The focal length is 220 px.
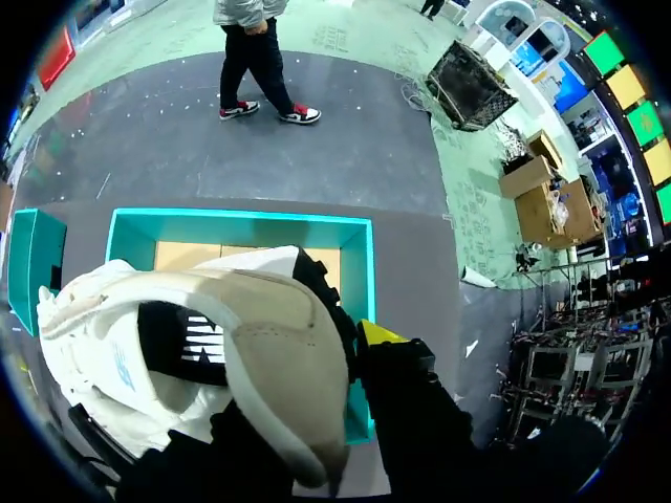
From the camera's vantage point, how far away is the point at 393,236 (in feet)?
1.44

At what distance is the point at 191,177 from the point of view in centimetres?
105.9

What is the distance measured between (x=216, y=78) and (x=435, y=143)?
1.90 meters

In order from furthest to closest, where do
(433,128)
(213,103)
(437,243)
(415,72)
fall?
(415,72) > (433,128) > (213,103) > (437,243)

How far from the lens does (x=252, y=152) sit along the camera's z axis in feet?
3.94

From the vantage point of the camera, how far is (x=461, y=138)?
1721mm

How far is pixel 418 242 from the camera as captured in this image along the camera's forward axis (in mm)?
450

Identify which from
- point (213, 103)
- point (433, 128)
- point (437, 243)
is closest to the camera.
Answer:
point (437, 243)

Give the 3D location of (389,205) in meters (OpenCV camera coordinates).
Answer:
(0.304, -0.218, 1.342)

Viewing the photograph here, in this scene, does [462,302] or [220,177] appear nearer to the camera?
[220,177]

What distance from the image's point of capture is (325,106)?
1429mm

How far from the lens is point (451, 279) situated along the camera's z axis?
1.481 ft

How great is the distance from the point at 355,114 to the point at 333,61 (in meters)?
0.81

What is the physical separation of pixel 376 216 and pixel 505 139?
284.7 cm

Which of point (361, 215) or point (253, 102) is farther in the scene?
point (253, 102)

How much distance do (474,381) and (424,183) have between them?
5.083 feet

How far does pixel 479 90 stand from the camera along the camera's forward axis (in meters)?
1.31

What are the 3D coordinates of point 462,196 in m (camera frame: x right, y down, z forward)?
(0.957, -0.349, 1.526)

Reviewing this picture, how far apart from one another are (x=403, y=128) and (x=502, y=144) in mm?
1539

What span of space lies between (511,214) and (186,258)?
2362 mm

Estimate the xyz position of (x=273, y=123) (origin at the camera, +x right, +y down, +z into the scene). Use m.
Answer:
(-0.447, -0.787, 1.286)

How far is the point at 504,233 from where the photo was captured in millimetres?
1581
